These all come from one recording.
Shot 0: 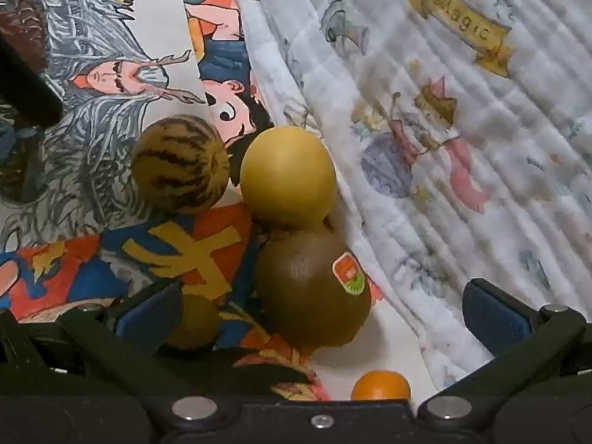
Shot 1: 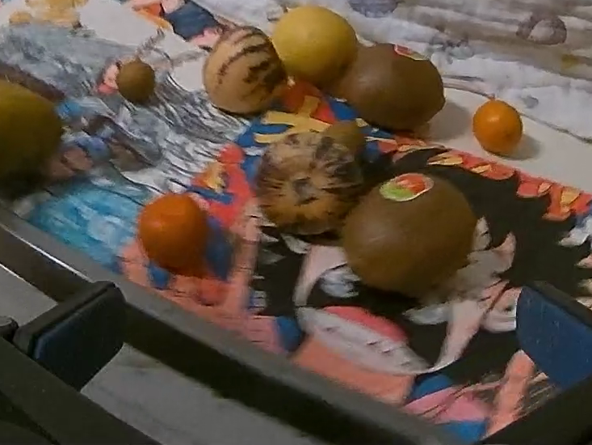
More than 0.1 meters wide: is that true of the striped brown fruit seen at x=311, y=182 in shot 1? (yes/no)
no

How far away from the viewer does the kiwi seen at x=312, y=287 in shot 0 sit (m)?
0.208 meters from the camera.

